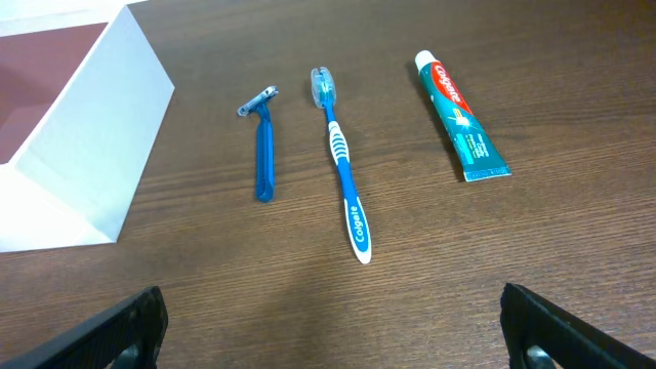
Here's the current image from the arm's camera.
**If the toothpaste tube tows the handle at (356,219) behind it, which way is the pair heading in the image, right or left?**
Right.

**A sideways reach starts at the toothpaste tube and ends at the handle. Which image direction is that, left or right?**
Left.

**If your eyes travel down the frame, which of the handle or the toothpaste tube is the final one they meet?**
The handle.

